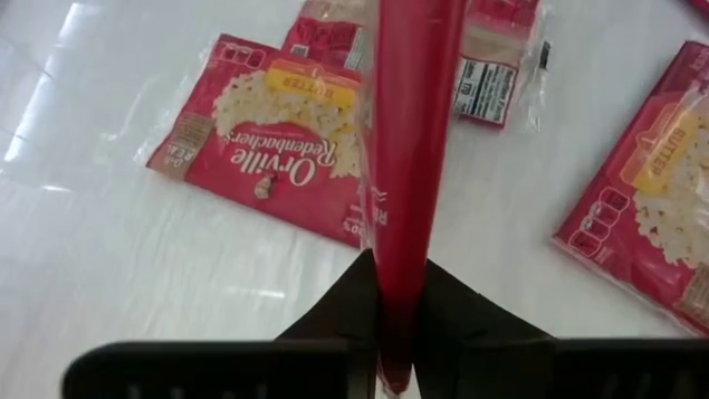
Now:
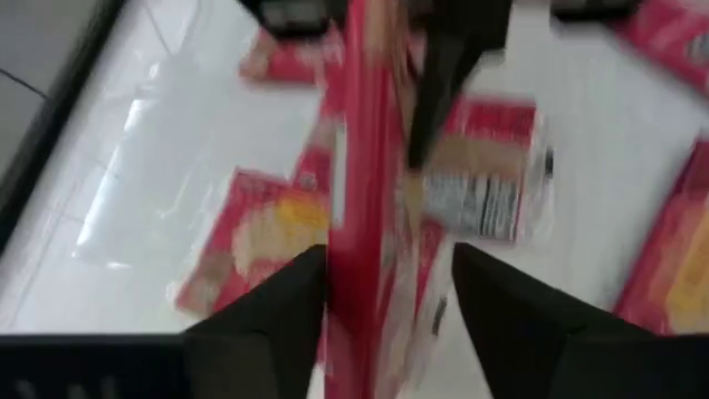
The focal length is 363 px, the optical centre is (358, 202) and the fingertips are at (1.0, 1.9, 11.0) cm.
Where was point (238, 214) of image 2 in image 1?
[220, 80]
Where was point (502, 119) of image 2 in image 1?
[505, 6]
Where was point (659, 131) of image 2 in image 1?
[650, 37]
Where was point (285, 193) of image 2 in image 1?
[274, 62]
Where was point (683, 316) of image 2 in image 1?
[645, 197]
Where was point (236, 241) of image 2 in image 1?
[217, 108]
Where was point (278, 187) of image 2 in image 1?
[266, 54]
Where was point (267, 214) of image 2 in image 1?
[253, 81]
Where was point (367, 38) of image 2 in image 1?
out of view
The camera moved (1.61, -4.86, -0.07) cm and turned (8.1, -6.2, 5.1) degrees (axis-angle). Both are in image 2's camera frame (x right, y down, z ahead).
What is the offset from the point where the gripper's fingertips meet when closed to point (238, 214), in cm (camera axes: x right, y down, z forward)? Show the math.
Same point in image 1: (220, 80)
Lens distortion: small
With the camera's turn undone = (220, 80) rotated by (-8.1, 6.2, -5.1) degrees = (260, 148)
Disparity in y = 148 - 214 = -66 px
Pixels from centre = 148 - 202 = -54 px
Depth = (focal length * move down - pixels from centre * move ahead) / disparity = (363 * (-4.86) - (-54) * (-0.07)) / (-66) = (-1764.18 - 3.78) / (-66) = -1767.96 / (-66) = 26.8 cm
Right of the camera = (x - centre x) * depth / focal length = (238 - 358) * 26.8 / 363 = -8.9 cm
Down from the camera = (y - centre y) * depth / focal length = (214 - 202) * 26.8 / 363 = 0.9 cm
Offset = (right, down, depth) - fingertips = (-8.9, 0.9, 26.8) - (1.0, 1.9, 11.0) = (-9.9, -1.0, 15.8) cm
Would the fingertips close on that exact spot? no
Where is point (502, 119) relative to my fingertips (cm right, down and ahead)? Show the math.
Same point in image 1: (505, 6)
Lens distortion: small
With the camera's turn undone = (505, 6) rotated by (-8.1, 6.2, -5.1) degrees = (525, 47)
Disparity in y = 47 - 119 = -72 px
Pixels from centre = 47 - 202 = -155 px
Depth = (focal length * move down - pixels from centre * move ahead) / disparity = (363 * (-4.86) - (-155) * (-0.07)) / (-72) = (-1764.18 - 10.85) / (-72) = -1775.03 / (-72) = 24.7 cm
Right of the camera = (x - centre x) * depth / focal length = (502 - 358) * 24.7 / 363 = 9.8 cm
Down from the camera = (y - centre y) * depth / focal length = (119 - 202) * 24.7 / 363 = -5.6 cm
Offset = (right, down, depth) - fingertips = (9.8, -5.6, 24.7) - (1.0, 1.9, 11.0) = (8.8, -7.5, 13.7) cm
Would the fingertips close on that exact spot? no
